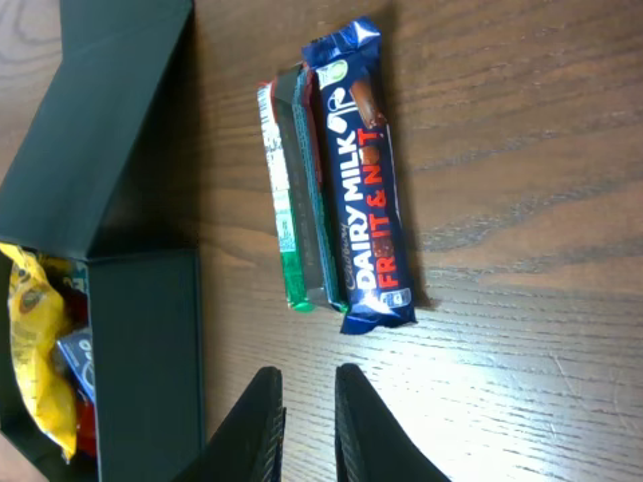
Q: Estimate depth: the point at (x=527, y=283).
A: The point at (x=527, y=283) sits about 183 mm away.
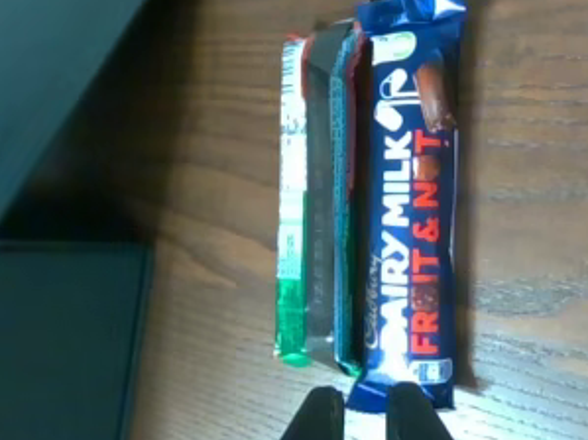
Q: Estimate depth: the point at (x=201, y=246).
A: The point at (x=201, y=246) sits about 300 mm away.
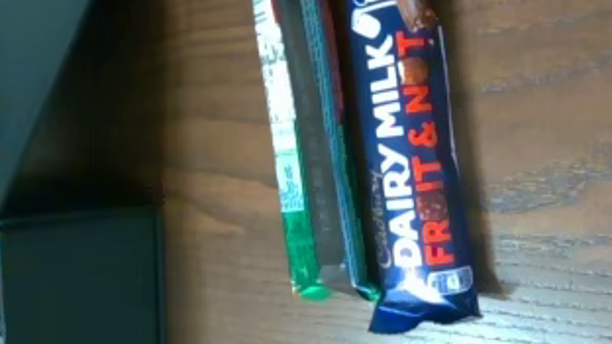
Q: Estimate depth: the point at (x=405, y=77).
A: The point at (x=405, y=77) sits about 199 mm away.
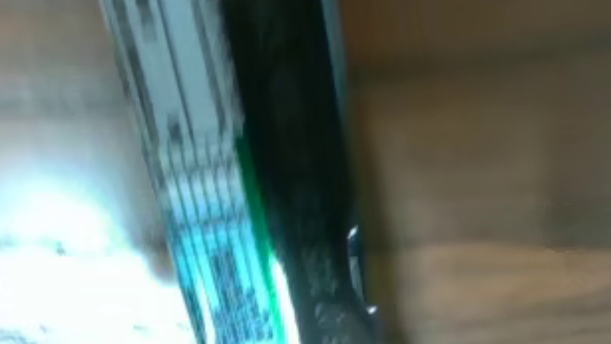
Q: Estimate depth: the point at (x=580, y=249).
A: The point at (x=580, y=249) sits about 112 mm away.
